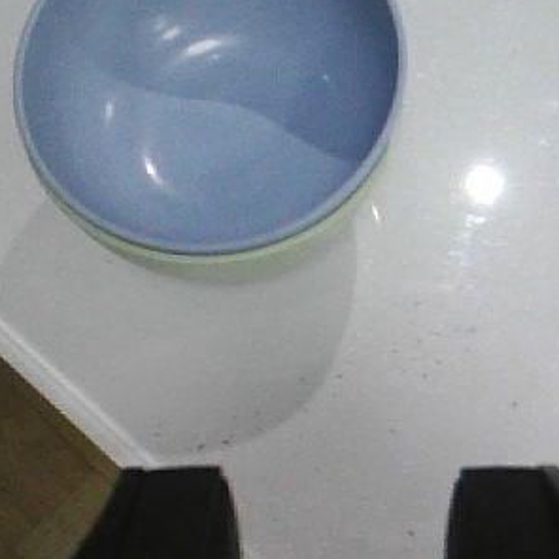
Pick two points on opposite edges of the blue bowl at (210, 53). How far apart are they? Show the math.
True size ≈ 13.3 cm
Opposite edges: (16, 76), (401, 76)
Apparent size = 401 - 16 = 385 px
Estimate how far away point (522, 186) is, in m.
0.384
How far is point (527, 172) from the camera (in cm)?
38.6
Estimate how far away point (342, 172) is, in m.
0.348
